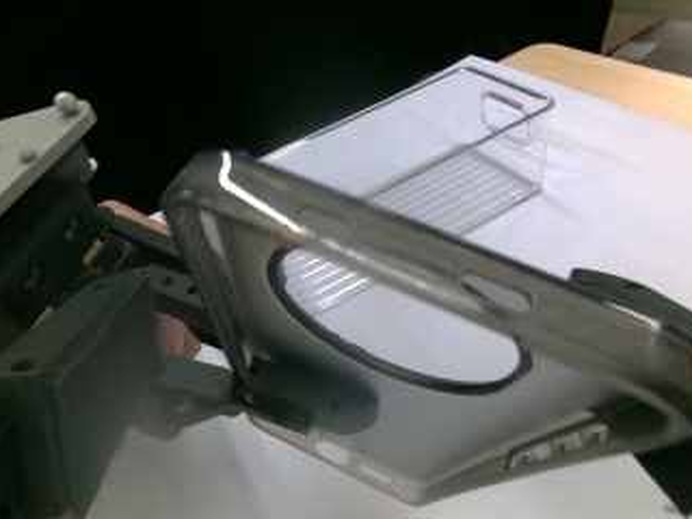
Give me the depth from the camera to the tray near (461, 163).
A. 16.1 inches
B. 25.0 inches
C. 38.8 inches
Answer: A. 16.1 inches
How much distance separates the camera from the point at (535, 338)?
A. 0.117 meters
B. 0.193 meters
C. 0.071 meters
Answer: C. 0.071 meters
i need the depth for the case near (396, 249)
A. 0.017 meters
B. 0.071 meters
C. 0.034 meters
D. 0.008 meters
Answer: B. 0.071 meters
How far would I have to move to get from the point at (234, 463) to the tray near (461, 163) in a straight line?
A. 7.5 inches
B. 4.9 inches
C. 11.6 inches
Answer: C. 11.6 inches
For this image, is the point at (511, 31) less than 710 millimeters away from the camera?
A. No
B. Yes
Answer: A. No
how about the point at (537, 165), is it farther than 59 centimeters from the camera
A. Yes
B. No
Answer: B. No
